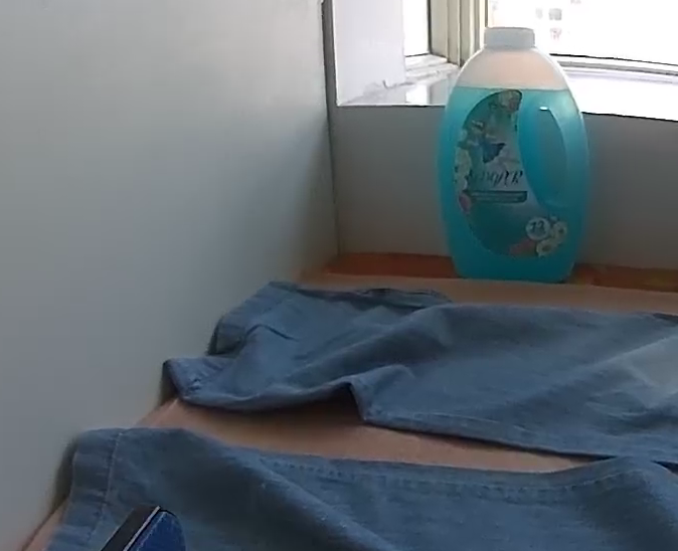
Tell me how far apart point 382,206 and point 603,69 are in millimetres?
869

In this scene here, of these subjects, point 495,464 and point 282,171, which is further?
point 282,171

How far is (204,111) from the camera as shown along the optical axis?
0.52m

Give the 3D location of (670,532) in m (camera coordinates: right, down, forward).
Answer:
(0.166, 0.131, 0.262)

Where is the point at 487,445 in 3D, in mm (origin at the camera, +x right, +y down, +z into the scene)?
(96, 112, 387)

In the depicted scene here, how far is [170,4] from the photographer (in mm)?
453

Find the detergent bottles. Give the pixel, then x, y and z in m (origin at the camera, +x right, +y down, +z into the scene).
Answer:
[513,165], at (0.173, -0.113, 0.600)

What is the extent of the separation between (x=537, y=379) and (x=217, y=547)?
0.885 feet

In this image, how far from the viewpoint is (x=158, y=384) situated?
48.9 cm

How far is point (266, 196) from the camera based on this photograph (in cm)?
63.4

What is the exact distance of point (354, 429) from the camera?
42.2 centimetres

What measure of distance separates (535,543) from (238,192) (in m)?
0.42

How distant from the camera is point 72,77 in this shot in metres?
0.37

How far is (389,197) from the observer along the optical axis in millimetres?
756

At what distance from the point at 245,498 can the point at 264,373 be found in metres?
0.17

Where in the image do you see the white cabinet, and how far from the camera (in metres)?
(55, 165), 0.373 metres

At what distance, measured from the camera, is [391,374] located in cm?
46.7

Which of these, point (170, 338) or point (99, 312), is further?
point (170, 338)

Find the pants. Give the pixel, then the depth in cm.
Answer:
(566, 541), 29.0 cm

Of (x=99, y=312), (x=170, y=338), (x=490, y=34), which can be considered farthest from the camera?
(x=490, y=34)
